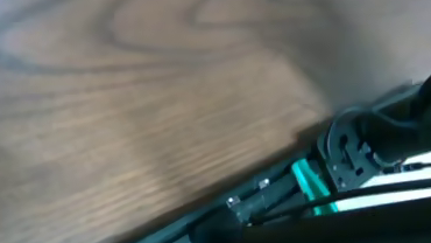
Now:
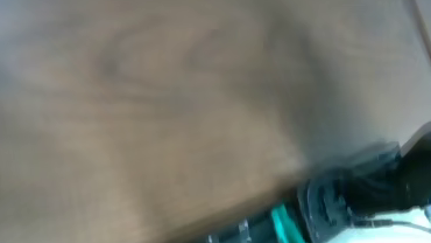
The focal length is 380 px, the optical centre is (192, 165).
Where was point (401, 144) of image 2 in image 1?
[425, 79]
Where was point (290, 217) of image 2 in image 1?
[313, 169]
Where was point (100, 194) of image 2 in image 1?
[112, 164]
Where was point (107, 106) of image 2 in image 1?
[109, 75]
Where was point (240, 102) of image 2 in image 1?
[248, 56]
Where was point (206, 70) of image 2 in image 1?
[208, 27]
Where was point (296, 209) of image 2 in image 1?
[318, 160]
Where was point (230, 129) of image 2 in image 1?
[240, 85]
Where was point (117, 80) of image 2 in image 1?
[115, 47]
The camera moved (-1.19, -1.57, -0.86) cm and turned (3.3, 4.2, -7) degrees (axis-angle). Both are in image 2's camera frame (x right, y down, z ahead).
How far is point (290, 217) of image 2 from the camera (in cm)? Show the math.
Match in image 1: (313, 169)
Lens distortion: small
With the camera's turn undone = (313, 169) rotated by (-3.3, -4.2, 7) degrees = (281, 203)
Shift in y = 203 - 217 = -14 px
Pixels from centre = 203 - 165 = 38 px
Depth = (focal length * move down - pixels from centre * move ahead) / shift = (380 * (-1.57) - 38 * (-0.86)) / (-14) = (-596.6 - (-32.68)) / (-14) = -563.92 / (-14) = 40.3 cm
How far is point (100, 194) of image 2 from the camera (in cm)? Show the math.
Match in image 1: (112, 164)
Lens distortion: small
With the camera's turn undone = (112, 164) rotated by (-3.3, -4.2, 7) degrees = (82, 174)
Shift in y = 174 - 194 = -20 px
Pixels from centre = 174 - 165 = 9 px
Depth = (focal length * move down - pixels from centre * move ahead) / shift = (380 * (-1.57) - 9 * (-0.86)) / (-20) = (-596.6 - (-7.74)) / (-20) = -588.86 / (-20) = 29.4 cm
